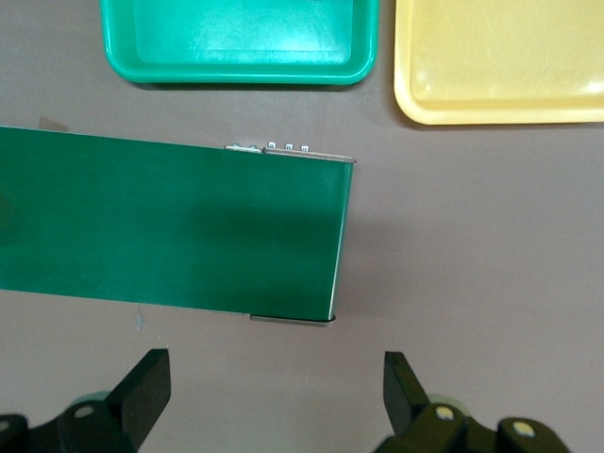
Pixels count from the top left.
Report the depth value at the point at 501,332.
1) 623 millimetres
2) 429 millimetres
2) 429 millimetres
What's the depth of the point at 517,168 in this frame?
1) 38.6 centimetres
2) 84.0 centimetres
1) 38.6 centimetres
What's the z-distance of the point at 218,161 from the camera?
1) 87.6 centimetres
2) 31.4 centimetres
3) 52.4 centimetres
2) 31.4 centimetres
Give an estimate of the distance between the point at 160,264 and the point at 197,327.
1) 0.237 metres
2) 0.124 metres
2) 0.124 metres
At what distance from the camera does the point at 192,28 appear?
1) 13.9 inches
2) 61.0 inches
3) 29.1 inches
1) 13.9 inches
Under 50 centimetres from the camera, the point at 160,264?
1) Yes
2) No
1) Yes
